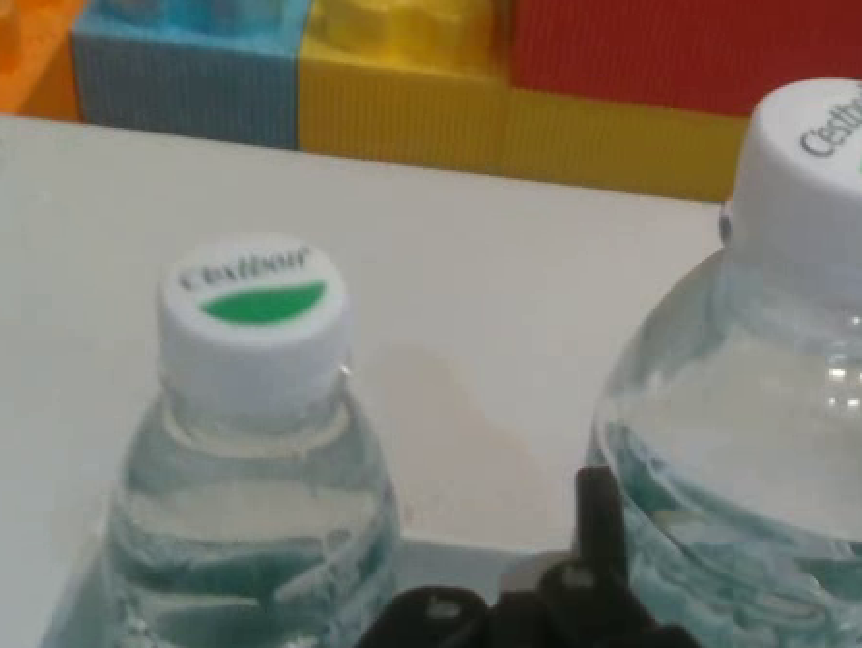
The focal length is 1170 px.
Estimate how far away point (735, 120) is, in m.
0.859
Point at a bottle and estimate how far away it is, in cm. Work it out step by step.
Position in the image: (252, 542)
Opposite edges: (111, 512), (397, 512)
Apparent size = 397 − 111 = 286 px
Physical size ≈ 5.5 cm
Depth = focal length × physical size ÷ apparent size = 1170 × 5.5 ÷ 286 = 22.5 cm
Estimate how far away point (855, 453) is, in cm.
16.7
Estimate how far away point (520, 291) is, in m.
0.518
